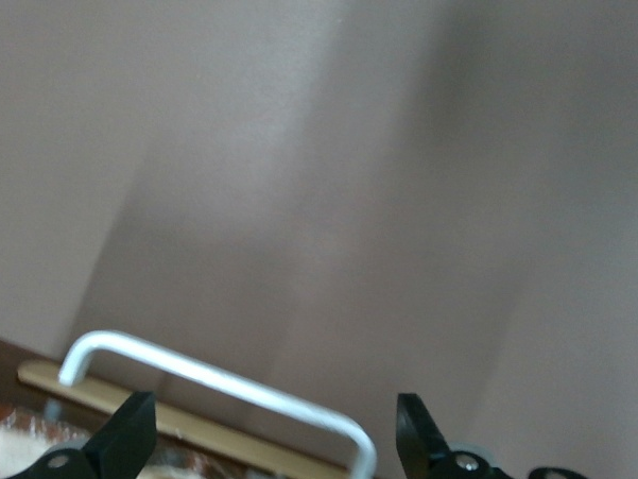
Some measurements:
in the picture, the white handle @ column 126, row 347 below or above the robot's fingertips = above
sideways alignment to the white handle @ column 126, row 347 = left 10.8 cm
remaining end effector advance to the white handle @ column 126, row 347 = 11.2 cm
